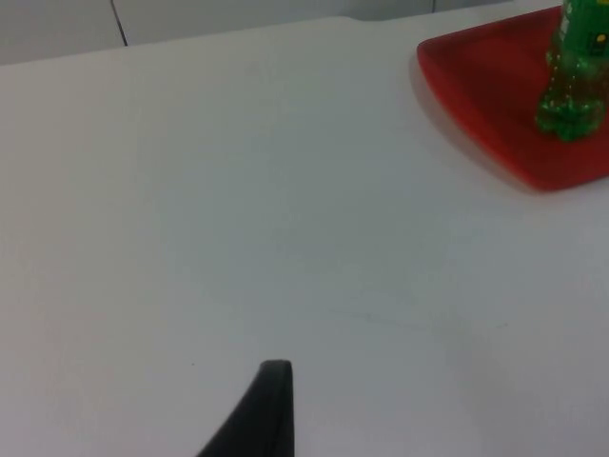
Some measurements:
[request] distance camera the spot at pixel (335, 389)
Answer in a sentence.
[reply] The spot at pixel (335, 389) sits 16.3in from the camera.
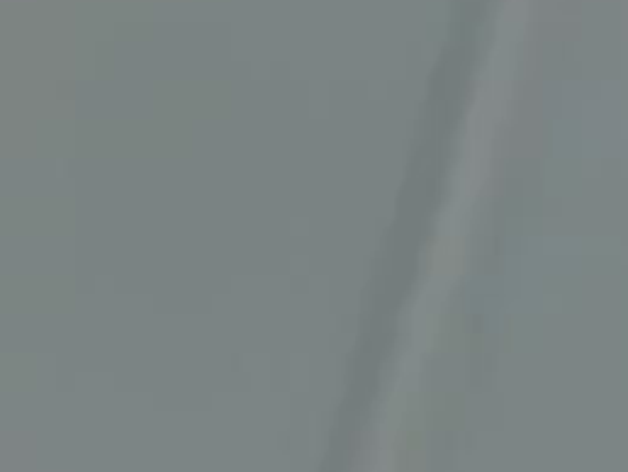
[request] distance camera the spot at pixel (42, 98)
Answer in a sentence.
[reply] The spot at pixel (42, 98) sits 11.6in from the camera.
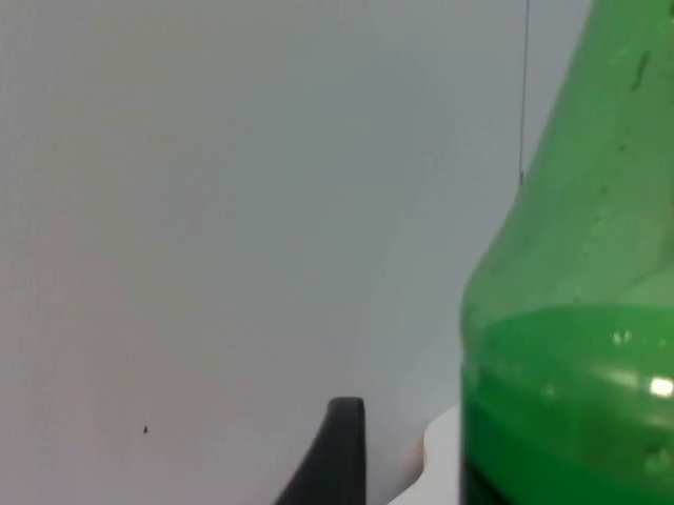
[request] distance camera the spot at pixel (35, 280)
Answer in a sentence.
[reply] The spot at pixel (35, 280) sits 7.8in from the camera.
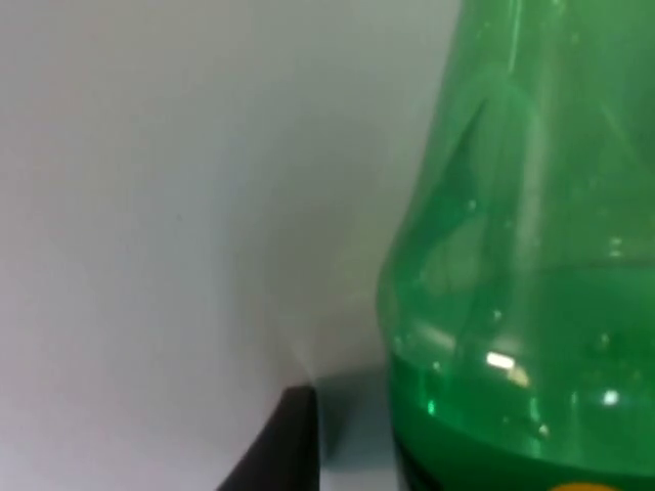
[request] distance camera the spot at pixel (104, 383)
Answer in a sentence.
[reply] The spot at pixel (104, 383) sits 4.2in from the camera.
